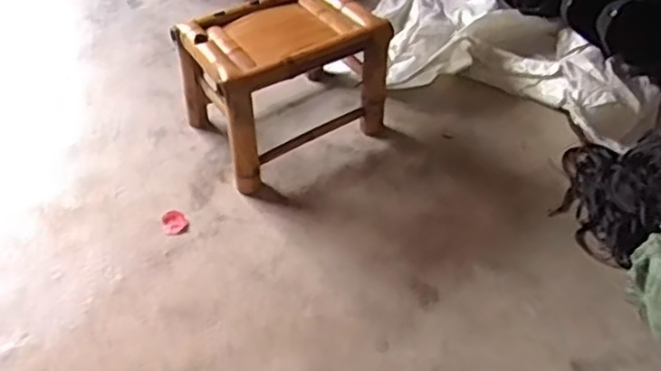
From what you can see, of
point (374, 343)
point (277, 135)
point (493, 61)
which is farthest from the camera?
point (493, 61)

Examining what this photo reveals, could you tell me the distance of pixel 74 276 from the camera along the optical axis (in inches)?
46.25

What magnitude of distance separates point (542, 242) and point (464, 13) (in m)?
0.768

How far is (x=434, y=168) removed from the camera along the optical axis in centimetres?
138.7

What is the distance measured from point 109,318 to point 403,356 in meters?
0.487

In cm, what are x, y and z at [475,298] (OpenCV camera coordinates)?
(23.6, 18.3, 115.9)

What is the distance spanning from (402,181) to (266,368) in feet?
1.567

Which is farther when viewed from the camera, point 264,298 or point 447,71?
point 447,71

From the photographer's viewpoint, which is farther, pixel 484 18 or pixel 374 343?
pixel 484 18

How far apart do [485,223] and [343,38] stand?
0.437m

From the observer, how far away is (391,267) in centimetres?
121.2

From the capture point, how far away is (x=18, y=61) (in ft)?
5.657

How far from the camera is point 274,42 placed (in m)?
1.302

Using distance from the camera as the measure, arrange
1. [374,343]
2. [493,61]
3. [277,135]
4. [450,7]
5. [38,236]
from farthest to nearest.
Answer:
[450,7], [493,61], [277,135], [38,236], [374,343]

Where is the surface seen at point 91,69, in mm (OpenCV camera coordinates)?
(-624, -303, 1681)

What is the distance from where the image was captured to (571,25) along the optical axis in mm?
1611

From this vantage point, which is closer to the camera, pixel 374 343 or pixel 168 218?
pixel 374 343

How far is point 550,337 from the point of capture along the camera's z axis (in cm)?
111.5

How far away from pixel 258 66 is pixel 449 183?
0.442 meters

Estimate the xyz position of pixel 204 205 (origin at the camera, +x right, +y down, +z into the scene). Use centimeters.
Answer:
(-24.9, 3.9, 130.5)

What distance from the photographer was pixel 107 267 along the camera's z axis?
1.195 m

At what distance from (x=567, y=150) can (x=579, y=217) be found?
0.177m

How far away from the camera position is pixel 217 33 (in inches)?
51.28
